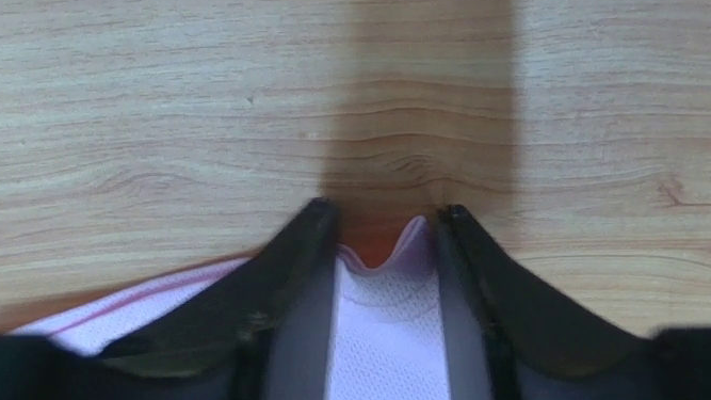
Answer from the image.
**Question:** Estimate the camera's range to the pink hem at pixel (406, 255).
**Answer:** 0.155 meters

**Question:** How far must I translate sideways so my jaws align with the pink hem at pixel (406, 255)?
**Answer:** 0.005 meters right

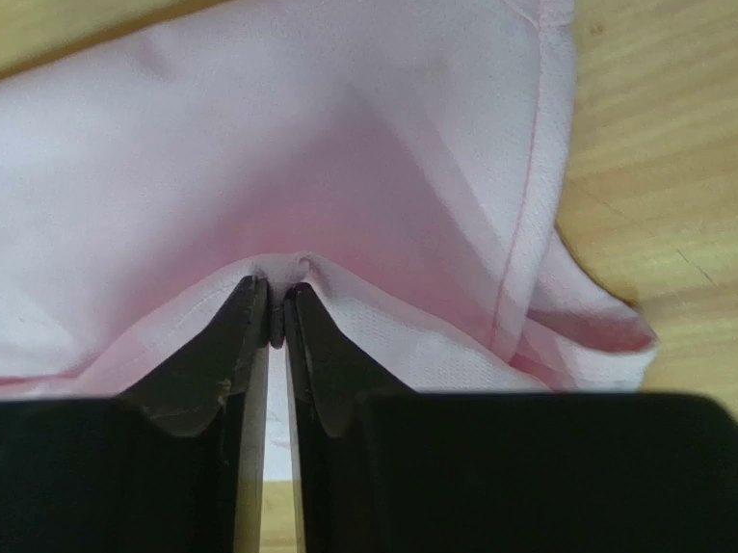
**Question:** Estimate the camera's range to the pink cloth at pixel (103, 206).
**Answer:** 0.215 meters

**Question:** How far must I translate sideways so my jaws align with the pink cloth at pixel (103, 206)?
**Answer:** 0.060 meters left

